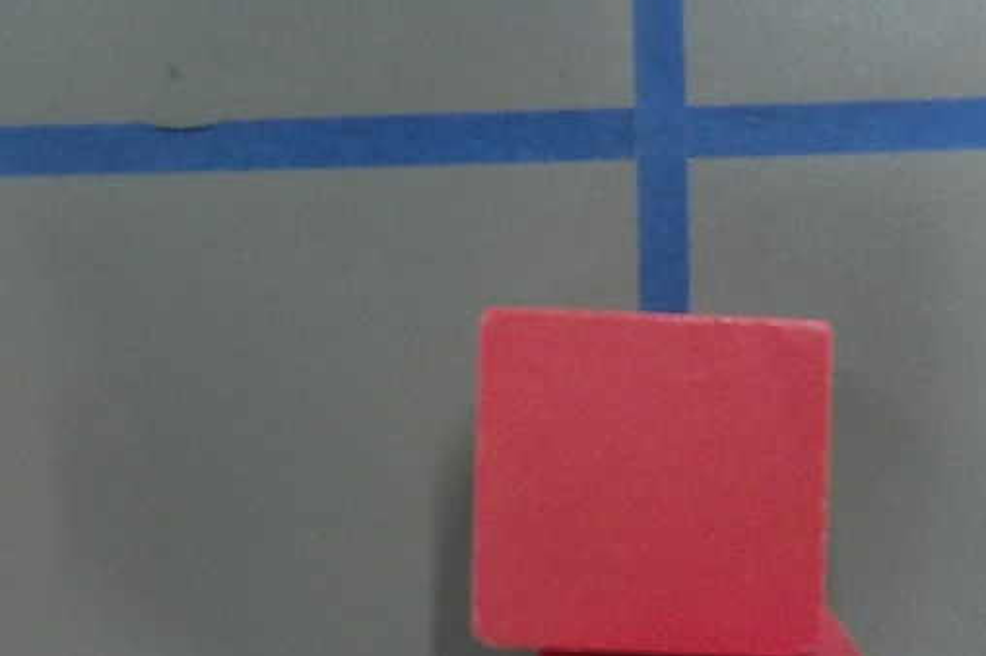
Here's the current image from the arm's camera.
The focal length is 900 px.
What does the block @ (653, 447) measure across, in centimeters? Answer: About 5.1 centimeters.
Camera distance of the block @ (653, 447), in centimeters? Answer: 13.0 centimeters.
